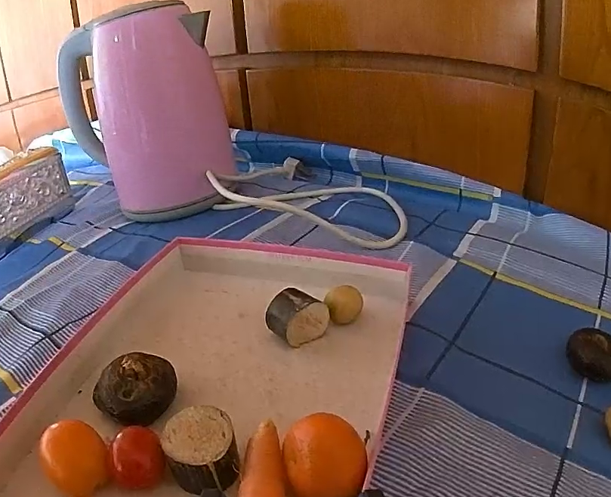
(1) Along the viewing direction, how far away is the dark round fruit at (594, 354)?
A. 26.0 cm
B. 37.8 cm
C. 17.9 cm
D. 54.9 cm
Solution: A.
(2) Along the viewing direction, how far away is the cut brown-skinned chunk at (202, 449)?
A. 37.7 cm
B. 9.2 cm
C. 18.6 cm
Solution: C.
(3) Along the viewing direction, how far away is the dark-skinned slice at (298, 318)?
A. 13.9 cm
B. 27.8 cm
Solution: B.
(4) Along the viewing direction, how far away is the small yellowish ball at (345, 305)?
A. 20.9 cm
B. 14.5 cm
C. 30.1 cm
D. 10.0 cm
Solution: C.
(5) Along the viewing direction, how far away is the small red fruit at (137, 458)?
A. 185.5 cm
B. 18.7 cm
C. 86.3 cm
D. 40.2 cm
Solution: B.
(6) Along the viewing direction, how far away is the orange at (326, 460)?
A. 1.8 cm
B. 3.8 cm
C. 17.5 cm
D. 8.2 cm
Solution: C.
